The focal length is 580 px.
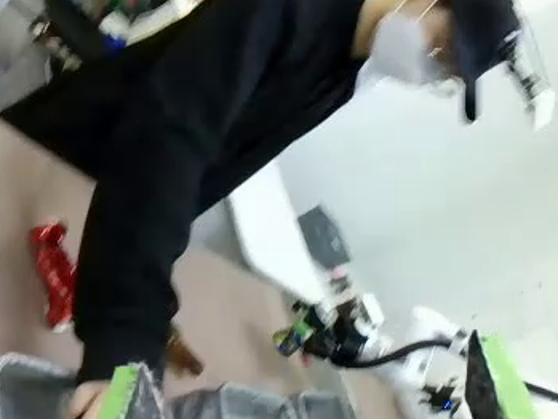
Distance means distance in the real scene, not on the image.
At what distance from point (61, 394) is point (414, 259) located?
3766 millimetres

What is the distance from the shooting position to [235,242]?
1.52 meters

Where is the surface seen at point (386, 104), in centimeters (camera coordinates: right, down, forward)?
(56.0, -54.9, 297.4)

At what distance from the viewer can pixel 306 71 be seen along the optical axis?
0.87 m

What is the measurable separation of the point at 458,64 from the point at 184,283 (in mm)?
592

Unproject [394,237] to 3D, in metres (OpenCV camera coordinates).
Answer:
(0.850, 0.207, 4.230)

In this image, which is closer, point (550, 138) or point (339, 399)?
point (339, 399)

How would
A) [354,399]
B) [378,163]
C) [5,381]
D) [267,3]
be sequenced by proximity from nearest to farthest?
[5,381] → [267,3] → [354,399] → [378,163]

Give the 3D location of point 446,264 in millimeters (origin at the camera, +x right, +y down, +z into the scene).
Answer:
(1191, 392, 3996)

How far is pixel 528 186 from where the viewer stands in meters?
3.87

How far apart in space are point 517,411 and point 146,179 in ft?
1.77

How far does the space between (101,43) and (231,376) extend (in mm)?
1708

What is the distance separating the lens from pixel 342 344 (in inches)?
45.78

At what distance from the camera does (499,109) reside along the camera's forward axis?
314.9 cm

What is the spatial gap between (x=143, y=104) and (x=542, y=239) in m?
3.67

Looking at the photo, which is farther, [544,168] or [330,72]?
[544,168]

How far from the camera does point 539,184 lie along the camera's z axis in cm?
384.1

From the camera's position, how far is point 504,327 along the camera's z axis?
3.71m

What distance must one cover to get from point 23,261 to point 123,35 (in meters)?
1.99

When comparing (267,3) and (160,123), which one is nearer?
(160,123)

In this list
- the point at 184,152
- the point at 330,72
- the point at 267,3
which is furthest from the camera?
the point at 330,72

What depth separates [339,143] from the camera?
318.8cm

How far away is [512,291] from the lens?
374.4 centimetres
